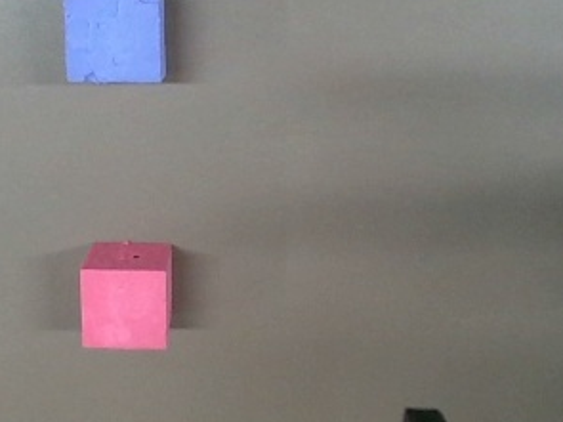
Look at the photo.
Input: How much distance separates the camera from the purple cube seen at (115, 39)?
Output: about 0.468 m
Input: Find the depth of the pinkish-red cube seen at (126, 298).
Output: about 0.513 m
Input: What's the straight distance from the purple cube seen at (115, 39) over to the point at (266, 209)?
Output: about 0.175 m
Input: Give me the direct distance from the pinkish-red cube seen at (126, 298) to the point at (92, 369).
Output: about 0.108 m
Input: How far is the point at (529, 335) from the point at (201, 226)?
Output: about 0.278 m
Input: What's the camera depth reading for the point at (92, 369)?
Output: about 0.588 m
